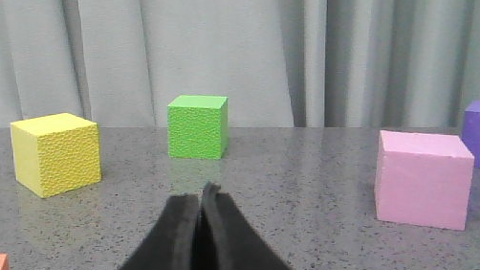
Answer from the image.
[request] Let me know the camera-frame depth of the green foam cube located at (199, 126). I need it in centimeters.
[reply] 51.8 cm.
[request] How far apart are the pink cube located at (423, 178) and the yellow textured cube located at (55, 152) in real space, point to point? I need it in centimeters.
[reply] 30.9 cm.
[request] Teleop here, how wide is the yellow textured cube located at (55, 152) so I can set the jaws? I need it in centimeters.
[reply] 8.5 cm.
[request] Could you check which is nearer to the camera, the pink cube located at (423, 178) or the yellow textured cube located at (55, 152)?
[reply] The pink cube.
